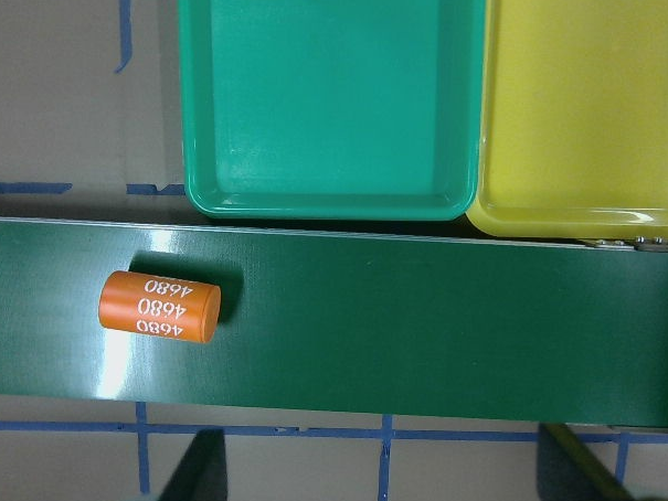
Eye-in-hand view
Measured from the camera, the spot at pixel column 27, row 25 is 45.1 centimetres away.
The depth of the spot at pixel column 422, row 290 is 41.2 centimetres.
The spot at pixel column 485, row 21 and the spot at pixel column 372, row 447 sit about 40.5 centimetres from each other.
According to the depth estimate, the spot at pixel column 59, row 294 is 42.2 centimetres from the camera.
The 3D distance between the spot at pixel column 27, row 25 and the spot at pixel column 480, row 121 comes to 40.3 centimetres.
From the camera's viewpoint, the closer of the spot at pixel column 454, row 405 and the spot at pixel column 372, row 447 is the spot at pixel column 454, row 405.
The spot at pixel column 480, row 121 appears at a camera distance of 43.1 centimetres.
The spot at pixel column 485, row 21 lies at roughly 41.7 centimetres from the camera.
